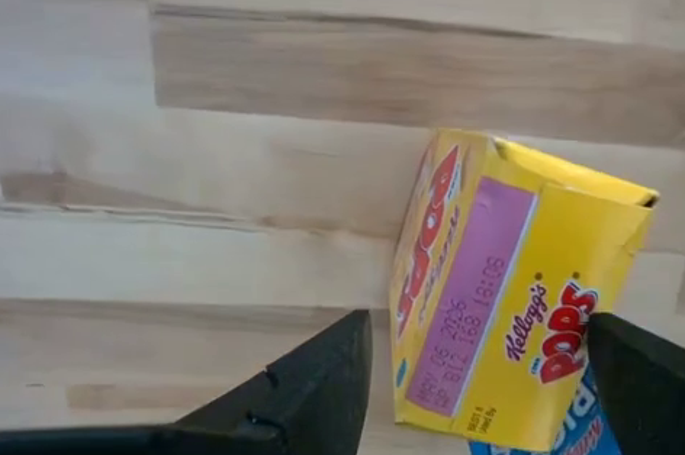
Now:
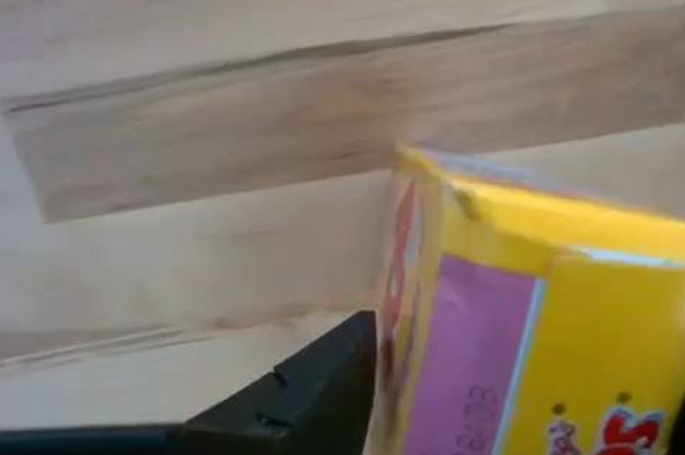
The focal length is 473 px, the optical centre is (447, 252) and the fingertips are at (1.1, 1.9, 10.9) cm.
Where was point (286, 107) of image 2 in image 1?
[363, 60]
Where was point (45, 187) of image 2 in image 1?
[165, 78]
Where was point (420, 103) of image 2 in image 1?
[466, 82]
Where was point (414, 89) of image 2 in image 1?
[465, 69]
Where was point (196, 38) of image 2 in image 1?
out of view
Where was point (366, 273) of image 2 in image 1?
[391, 209]
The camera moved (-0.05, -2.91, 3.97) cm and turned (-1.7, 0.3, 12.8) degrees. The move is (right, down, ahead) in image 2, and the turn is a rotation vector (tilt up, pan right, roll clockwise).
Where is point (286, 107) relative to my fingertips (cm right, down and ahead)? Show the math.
In image 1: (363, 60)
Lens distortion: small
Corrected for the turn = (363, 60) rotated by (1.7, -0.3, -12.8) degrees = (317, 67)
Parallax in y = 67 − 107 = -40 px
Pixels from centre = 67 − 252 = -185 px
Depth = (focal length × move down − pixels from centre × move ahead) ÷ parallax = (473 × (-2.91) − (-185) × 3.97) ÷ (-40) = (-1376.43 − (-734.45)) ÷ (-40) = -641.98 ÷ (-40) = 16.0 cm
Right of the camera = (x − centre x) × depth ÷ focal length = (286 − 447) × 16.0 ÷ 473 = -5.4 cm
Down from the camera = (y − centre y) × depth ÷ focal length = (107 − 252) × 16.0 ÷ 473 = -4.9 cm
From the fingertips = (right, down, depth) − fingertips = (-5.4, -4.9, 16.0) − (1.1, 1.9, 10.9) = (-6.5, -6.8, 5.1) cm
Between the fingers? no
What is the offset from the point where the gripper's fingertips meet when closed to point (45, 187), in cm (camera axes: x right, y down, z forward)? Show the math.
In image 1: (165, 78)
Lens distortion: small
Corrected for the turn = (165, 78) rotated by (1.7, -0.3, -12.8) degrees = (125, 130)
Parallax in x = 125 − 45 = 80 px
Pixels from centre = 125 − 447 = -322 px
Depth = (focal length × move right − pixels from centre × move ahead) ÷ parallax = (473 × (-0.05) − (-322) × 3.97) ÷ 80 = (-23.65 − (-1278.34)) ÷ 80 = 1254.69 ÷ 80 = 15.7 cm
Right of the camera ≈ -13.5 cm
Down from the camera ≈ -2.2 cm
From the fingertips = (right, down, depth) − fingertips = (-13.5, -2.2, 15.7) − (1.1, 1.9, 10.9) = (-14.6, -4.1, 4.8) cm
Between the fingers? no
